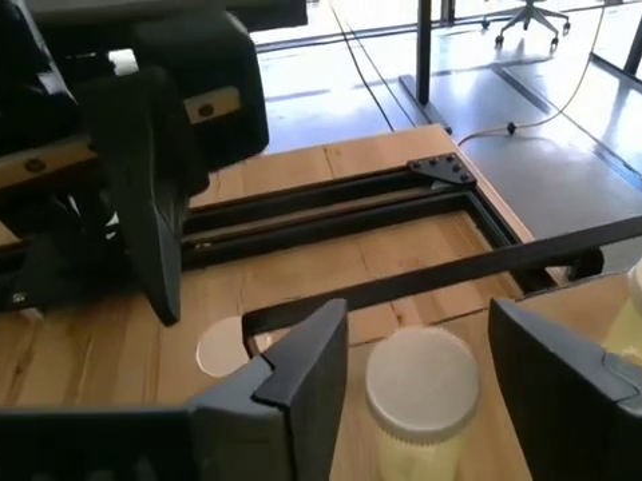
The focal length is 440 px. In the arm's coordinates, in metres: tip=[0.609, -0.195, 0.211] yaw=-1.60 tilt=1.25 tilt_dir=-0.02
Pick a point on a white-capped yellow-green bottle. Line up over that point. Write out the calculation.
White-capped yellow-green bottle: at (415, 400)
Spot straight below the gripper: (426, 317)
Error right in the image ≈ -0.003 m
Error up in the image ≈ -0.022 m
Image right, in the arm's axes = (cos(yaw), sin(yaw)) = (cos(-1.60), sin(-1.60)) = (-0.029, -1.000)
Image up, in the arm's axes = (-sin(yaw), cos(yaw)) = (1.000, -0.029)
Move = error right × image right + error up × image up = -0.003 × (-0.029, -1.000) + (-0.022) × (1.000, -0.029) = (-0.022, 0.004) m
Goal = tip + move = (0.609, -0.195) + (-0.022, 0.004) = (0.587, -0.191) m
Length of the move = √((-0.022)² + 0.004²) = 0.022 m
Lined up before the move (within 0.02 m)? 0.022 ≥ 0.02, so no
